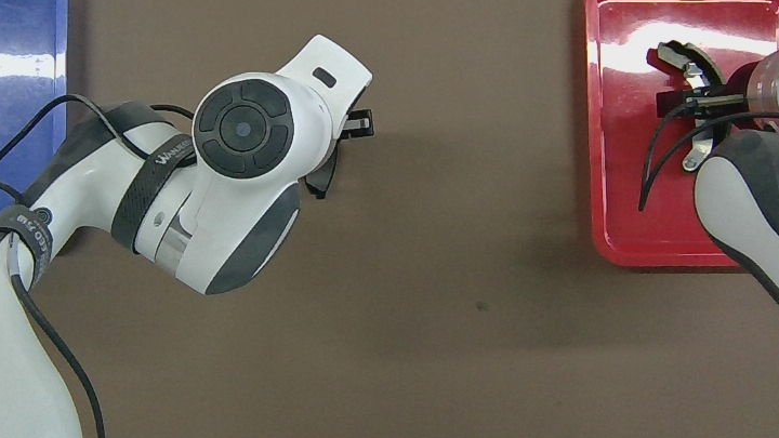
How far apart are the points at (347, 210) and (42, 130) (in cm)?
36.2
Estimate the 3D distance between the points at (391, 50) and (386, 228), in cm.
20.8
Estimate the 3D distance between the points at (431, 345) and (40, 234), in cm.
48.5
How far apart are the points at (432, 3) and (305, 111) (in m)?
0.397
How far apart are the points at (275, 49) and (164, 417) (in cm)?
43.3
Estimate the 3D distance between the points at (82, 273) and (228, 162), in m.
0.428
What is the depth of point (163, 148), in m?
0.555
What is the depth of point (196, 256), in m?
0.541
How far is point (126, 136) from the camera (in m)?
0.552
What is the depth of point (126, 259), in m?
0.846
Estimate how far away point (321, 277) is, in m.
0.841
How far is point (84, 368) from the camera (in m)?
0.819
